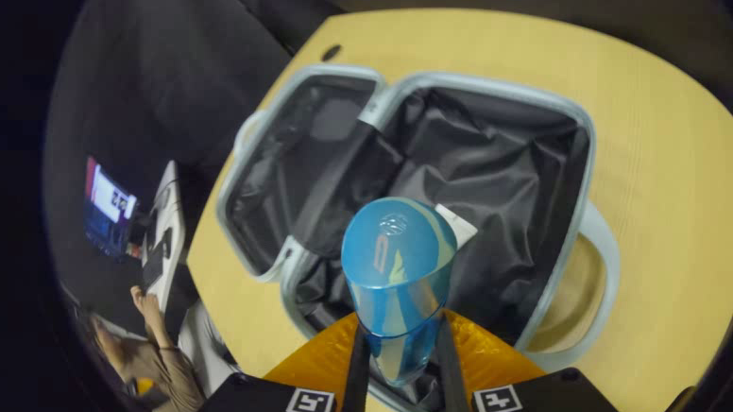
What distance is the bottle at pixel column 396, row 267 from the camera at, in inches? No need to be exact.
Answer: 3 in
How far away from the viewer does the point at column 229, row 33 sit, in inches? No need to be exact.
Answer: 22 in
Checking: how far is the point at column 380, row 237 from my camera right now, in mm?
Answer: 91 mm
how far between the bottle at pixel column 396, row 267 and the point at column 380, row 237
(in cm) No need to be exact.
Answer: 1 cm
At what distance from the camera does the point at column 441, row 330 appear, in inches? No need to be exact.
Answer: 5 in
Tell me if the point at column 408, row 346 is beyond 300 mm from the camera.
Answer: nope
